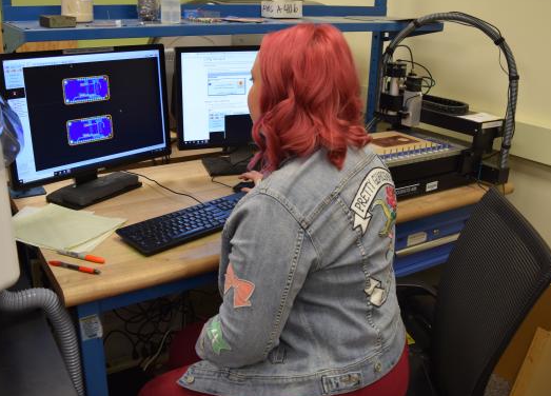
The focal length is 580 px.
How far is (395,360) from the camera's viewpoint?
3.81 feet

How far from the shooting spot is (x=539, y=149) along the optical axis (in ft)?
6.30

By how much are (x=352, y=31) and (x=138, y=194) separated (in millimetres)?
881

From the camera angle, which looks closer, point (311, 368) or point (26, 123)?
point (311, 368)

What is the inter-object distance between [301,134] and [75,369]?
2.16 feet

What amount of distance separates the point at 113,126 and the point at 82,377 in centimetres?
72

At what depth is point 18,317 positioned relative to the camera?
1067 millimetres

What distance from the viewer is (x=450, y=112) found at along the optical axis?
1.94m

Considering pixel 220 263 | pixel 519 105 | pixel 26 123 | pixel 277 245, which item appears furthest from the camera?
pixel 519 105

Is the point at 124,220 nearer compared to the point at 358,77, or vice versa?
the point at 358,77

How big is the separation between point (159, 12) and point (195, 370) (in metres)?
1.02

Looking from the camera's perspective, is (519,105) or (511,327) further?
(519,105)

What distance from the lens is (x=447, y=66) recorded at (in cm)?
220

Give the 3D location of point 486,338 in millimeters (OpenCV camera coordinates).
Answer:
(394, 263, 1094)

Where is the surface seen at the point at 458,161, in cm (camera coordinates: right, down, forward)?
(58, -12, 184)

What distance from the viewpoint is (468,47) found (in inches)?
83.3

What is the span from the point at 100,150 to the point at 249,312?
2.81 ft

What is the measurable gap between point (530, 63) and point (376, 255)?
1195 millimetres

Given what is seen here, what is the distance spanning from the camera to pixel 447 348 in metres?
1.27

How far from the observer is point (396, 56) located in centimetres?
239

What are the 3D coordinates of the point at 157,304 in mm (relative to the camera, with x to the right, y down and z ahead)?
(-466, 422, 2277)

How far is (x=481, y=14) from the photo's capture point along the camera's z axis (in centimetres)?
205

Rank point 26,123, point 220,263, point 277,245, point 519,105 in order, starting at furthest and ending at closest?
point 519,105 → point 26,123 → point 220,263 → point 277,245
